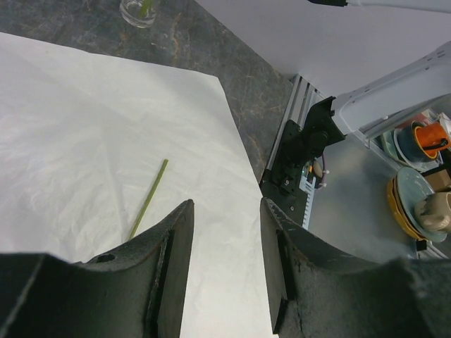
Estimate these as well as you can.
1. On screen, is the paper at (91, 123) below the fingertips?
No.
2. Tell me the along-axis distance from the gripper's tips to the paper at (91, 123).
Close to 23.4 centimetres.
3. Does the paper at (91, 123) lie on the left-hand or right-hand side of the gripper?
That's left.
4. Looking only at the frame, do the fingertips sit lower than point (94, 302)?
No.
